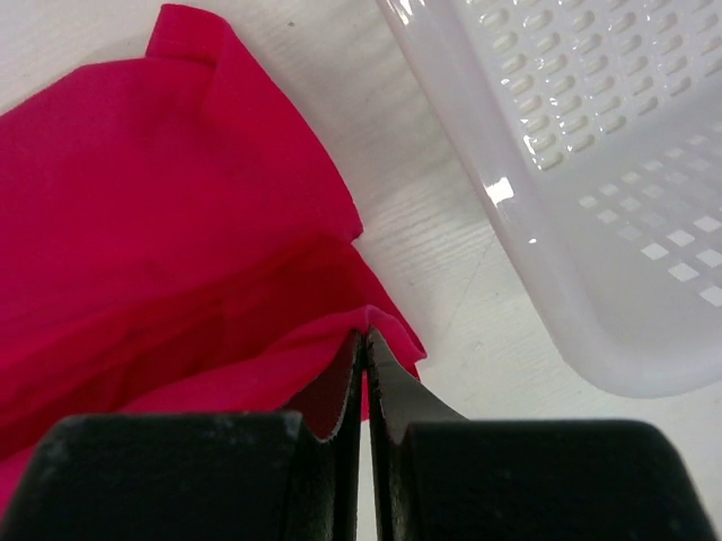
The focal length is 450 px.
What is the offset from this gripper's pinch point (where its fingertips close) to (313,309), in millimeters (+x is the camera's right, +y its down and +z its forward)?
(-26, -3, 65)

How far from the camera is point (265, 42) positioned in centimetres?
17.9

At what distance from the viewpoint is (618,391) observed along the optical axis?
0.133 meters

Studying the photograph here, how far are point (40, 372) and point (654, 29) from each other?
31.9 cm

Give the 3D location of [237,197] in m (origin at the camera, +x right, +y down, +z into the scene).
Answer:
(-0.055, -0.033, 0.184)

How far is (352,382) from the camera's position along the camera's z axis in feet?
0.329

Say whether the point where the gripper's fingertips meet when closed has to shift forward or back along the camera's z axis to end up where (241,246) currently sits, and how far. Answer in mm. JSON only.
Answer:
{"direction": "forward", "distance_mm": 46}

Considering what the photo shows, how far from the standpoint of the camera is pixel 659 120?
20.0cm

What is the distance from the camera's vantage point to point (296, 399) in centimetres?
8.8

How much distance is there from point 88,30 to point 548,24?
185 mm

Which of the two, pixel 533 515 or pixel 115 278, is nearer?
pixel 533 515

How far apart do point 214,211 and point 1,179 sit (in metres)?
0.081

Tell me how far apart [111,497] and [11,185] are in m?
0.196

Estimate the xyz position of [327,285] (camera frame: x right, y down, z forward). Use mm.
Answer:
(-20, 4, 213)

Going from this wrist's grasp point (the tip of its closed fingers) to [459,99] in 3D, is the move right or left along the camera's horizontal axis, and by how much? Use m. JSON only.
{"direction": "right", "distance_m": 0.021}

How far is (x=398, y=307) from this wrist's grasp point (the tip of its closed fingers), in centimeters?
8.6

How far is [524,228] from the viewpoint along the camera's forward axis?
0.110 meters

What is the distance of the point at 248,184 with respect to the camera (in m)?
0.182

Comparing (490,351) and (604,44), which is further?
(490,351)

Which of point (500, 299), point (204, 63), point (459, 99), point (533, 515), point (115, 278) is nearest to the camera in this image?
point (533, 515)

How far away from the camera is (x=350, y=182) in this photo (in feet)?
0.676

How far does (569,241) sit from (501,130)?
94 mm

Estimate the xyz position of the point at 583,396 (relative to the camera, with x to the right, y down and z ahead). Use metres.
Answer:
(0.132, 0.073, 0.271)

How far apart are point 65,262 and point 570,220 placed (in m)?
0.216

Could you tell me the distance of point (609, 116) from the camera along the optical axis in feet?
0.655

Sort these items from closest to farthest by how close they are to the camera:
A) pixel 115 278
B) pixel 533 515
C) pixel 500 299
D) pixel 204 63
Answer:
pixel 533 515, pixel 204 63, pixel 115 278, pixel 500 299

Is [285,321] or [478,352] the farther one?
[478,352]
